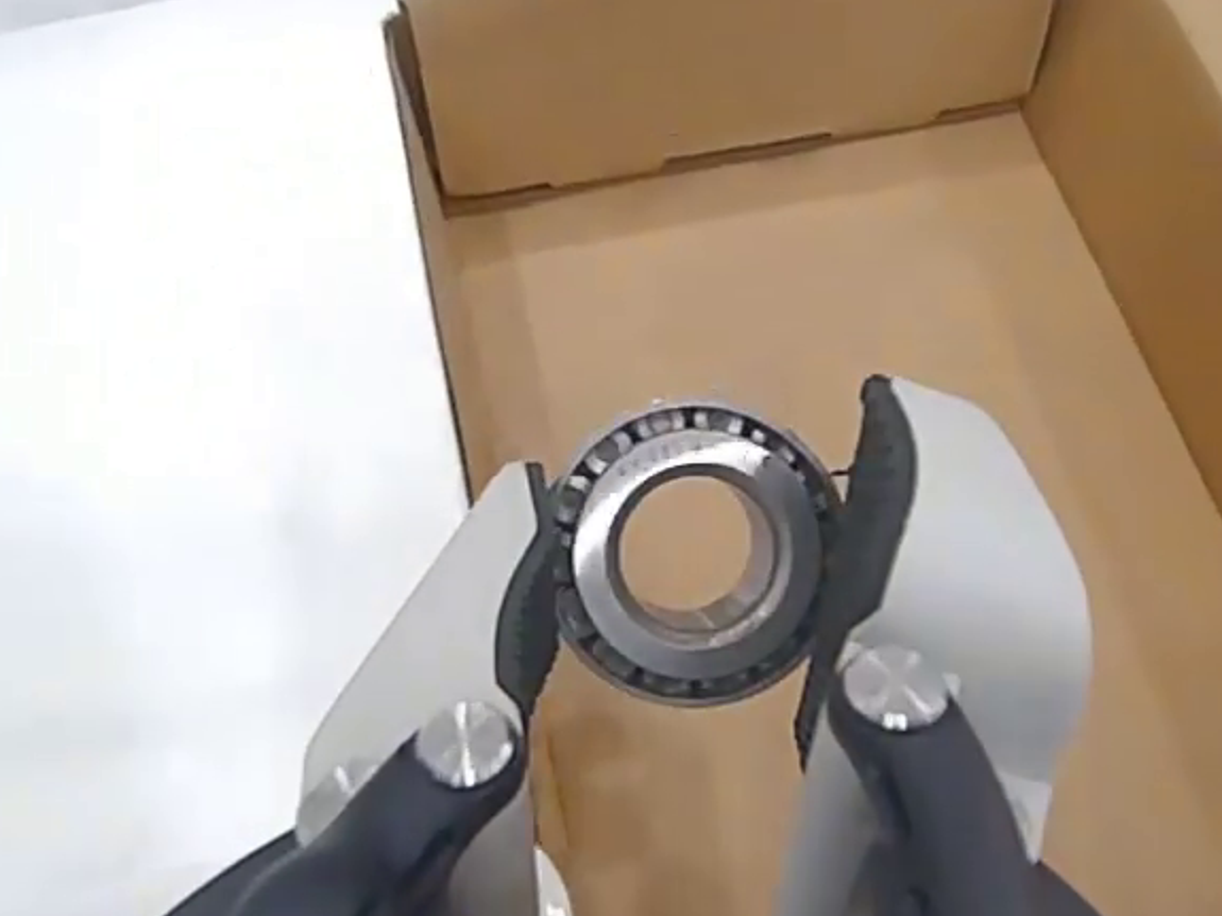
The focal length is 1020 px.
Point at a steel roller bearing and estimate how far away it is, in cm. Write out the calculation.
Location: (710, 653)
Edge pixels: (654, 697), (716, 402)
Size in the image = sqrt((716 - 654)^2 + (697 - 402)^2) = 301 px
Physical size: about 3.7 cm
Depth = focal length * physical size / size in the image = 1020 * 3.7 / 301 = 12.5 cm
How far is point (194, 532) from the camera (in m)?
0.29
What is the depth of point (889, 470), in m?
0.11
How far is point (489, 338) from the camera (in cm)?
30.4
